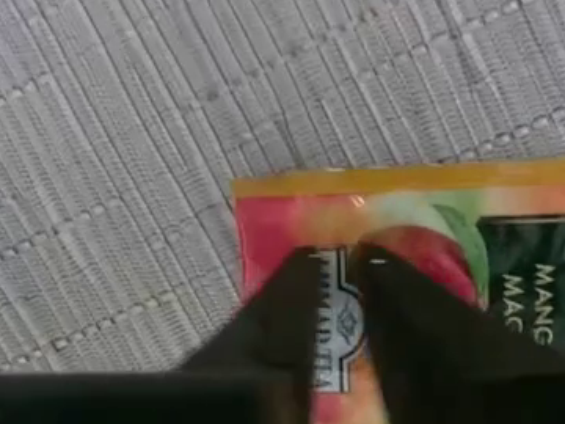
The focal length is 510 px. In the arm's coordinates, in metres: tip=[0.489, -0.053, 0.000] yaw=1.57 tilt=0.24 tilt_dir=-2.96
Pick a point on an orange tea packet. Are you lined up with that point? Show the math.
Orange tea packet: pixel (440, 266)
Spot straight below the gripper: (333, 257)
Gap right in the picture ≈ 0.021 m
Gap up in the picture ≈ 0.000 m
Picture right, in the arm's axes = (cos(yaw), sin(yaw)) = (cos(1.57), sin(1.57)) = (0.001, 1.000)
Picture up, in the arm's axes = (-sin(yaw), cos(yaw)) = (-1.000, 0.001)
Move = gap right × picture right + gap up × picture up = 0.021 × (0.001, 1.000) + 0.000 × (-1.000, 0.001) = (0.000, 0.021) m
Target = tip + move = (0.489, -0.053) + (0.000, 0.021) = (0.489, -0.032) m
Length of the move = √(0.000² + 0.021²) = 0.021 m
Lined up (within 0.02 m)? 0.021 ≥ 0.02, so no
